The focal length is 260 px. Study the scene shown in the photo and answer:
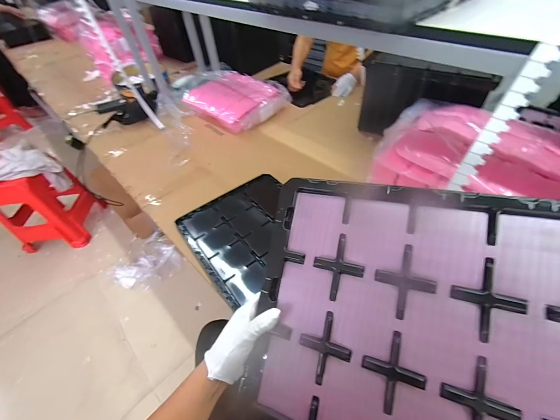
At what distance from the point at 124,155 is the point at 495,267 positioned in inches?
46.78

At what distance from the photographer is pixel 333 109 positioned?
1218 millimetres

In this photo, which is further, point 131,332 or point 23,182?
point 23,182

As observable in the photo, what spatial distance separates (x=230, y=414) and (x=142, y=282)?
1197mm

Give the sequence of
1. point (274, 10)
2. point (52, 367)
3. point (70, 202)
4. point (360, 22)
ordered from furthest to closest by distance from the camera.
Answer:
point (70, 202)
point (52, 367)
point (274, 10)
point (360, 22)

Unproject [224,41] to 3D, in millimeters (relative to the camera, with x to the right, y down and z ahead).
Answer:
(-295, -902, 1402)

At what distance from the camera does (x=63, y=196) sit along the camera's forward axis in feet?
5.652

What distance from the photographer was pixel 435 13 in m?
0.452

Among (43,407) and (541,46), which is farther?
(43,407)

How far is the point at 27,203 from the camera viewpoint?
1.509 meters

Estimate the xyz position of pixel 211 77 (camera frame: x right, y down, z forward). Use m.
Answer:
(-0.344, -0.665, 1.310)

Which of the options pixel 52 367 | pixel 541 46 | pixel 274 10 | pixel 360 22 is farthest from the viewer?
pixel 52 367

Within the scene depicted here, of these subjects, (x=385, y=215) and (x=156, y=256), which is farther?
(x=156, y=256)

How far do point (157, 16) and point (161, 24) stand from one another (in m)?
0.049

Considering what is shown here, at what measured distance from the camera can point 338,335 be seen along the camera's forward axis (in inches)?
13.31

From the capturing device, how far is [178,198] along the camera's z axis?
0.896m

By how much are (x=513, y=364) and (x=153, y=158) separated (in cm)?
110.4

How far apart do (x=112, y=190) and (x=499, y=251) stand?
1.689 m

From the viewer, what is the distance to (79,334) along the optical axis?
126.4 centimetres

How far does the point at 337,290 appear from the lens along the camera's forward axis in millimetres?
351

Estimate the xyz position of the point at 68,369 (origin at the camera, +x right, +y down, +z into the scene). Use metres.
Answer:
(-0.960, 0.722, 1.185)

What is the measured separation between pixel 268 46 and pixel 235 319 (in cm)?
163.4

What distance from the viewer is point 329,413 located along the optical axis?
0.323 metres
